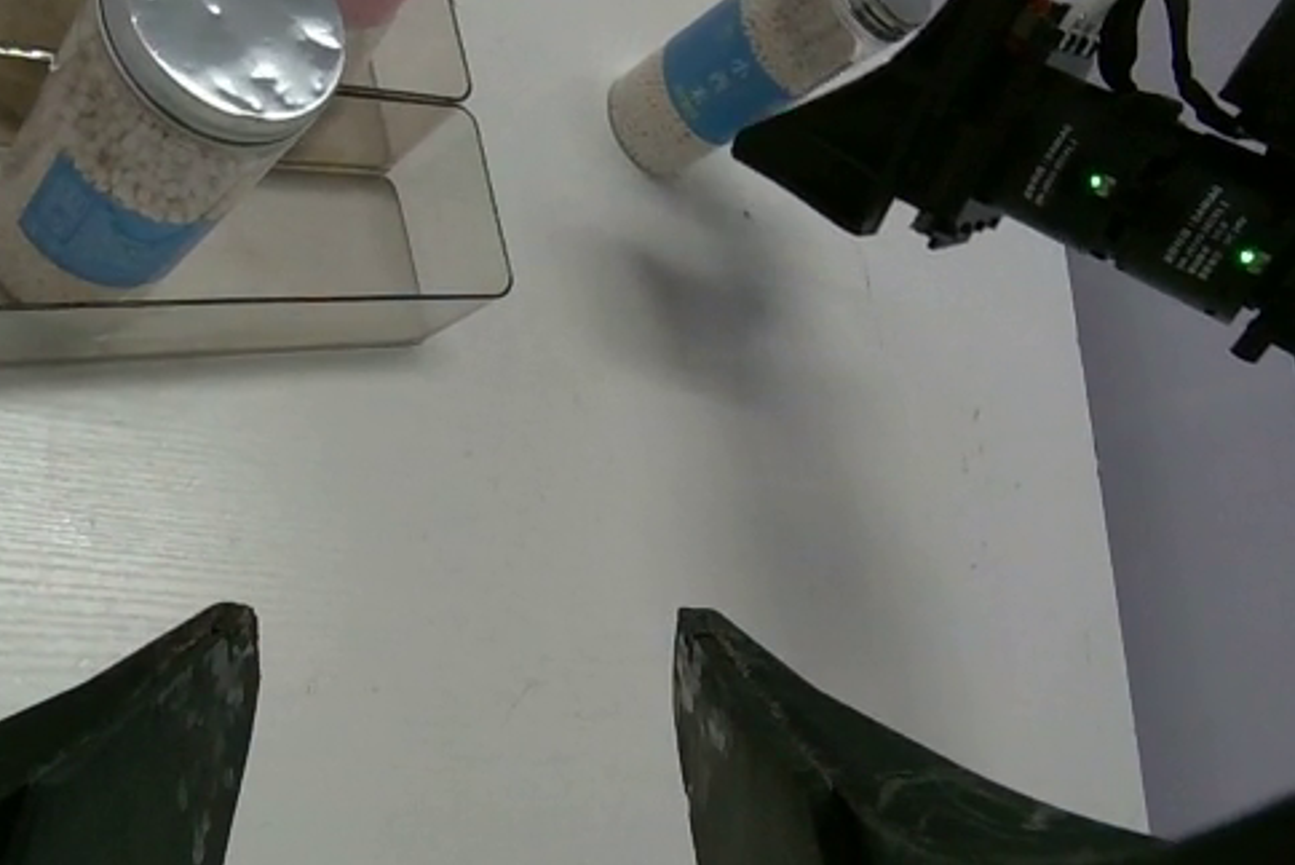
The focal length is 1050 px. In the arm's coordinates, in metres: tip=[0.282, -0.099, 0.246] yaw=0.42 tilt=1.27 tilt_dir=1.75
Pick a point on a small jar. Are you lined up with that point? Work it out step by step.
Small jar: at (202, 57)
Where the gripper would land if lowered vertically: (30, 740)
Offset right in the image ≈ -0.021 m, after correcting for the viewing angle (in raw pixels, the point is right of the landing spot)
Offset up in the image ≈ 0.140 m
Image right, in the arm's axes = (cos(yaw), sin(yaw)) = (cos(0.42), sin(0.42)) = (0.913, 0.408)
Image up, in the arm's axes = (-sin(yaw), cos(yaw)) = (-0.408, 0.913)
Move = offset right × image right + offset up × image up = -0.021 × (0.913, 0.408) + 0.140 × (-0.408, 0.913) = (-0.076, 0.119) m
Goal = tip + move = (0.282, -0.099) + (-0.076, 0.119) = (0.206, 0.020) m
Length of the move = √((-0.076)² + 0.119²) = 0.141 m
Lined up (within 0.02 m)? 0.141 ≥ 0.02, so no
